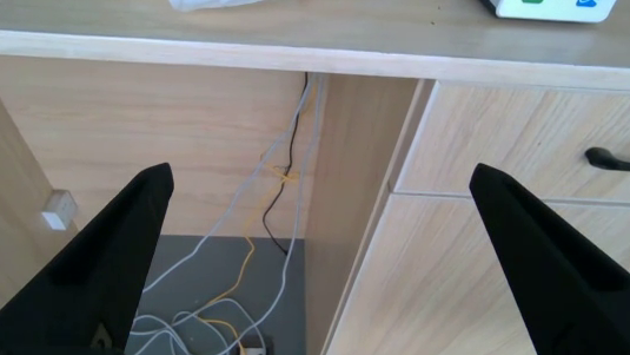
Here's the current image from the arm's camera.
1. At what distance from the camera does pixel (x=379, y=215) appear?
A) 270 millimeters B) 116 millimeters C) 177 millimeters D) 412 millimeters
D
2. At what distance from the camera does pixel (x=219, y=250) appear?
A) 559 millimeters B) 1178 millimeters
B
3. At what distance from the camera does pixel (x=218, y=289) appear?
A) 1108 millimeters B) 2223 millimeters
A
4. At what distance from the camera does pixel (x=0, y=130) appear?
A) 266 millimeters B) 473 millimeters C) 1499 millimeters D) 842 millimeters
D
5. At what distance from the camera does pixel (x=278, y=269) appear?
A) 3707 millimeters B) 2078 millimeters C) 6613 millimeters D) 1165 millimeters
D
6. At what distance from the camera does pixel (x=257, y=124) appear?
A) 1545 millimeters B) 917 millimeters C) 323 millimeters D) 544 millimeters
B
